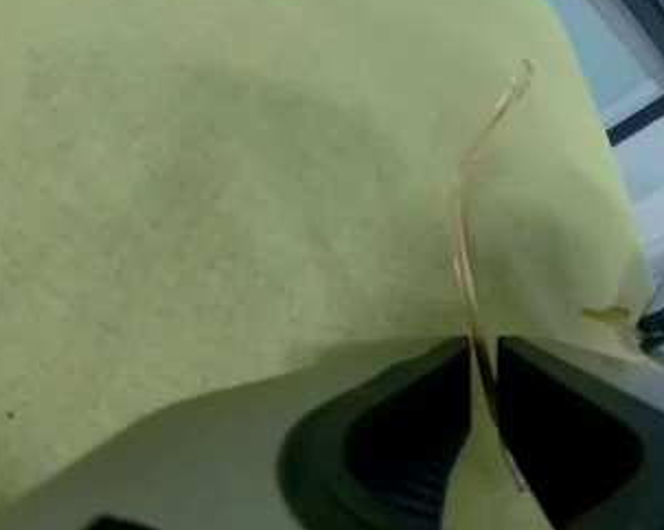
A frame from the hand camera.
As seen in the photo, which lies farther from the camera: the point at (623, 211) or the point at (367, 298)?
The point at (623, 211)

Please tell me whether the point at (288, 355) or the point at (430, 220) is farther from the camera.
The point at (430, 220)

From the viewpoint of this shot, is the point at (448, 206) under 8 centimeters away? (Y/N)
N

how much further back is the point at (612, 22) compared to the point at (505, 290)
About 34.2 centimeters

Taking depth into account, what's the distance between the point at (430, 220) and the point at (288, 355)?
About 6.6 centimeters

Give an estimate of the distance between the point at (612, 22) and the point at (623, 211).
About 75.8 centimeters

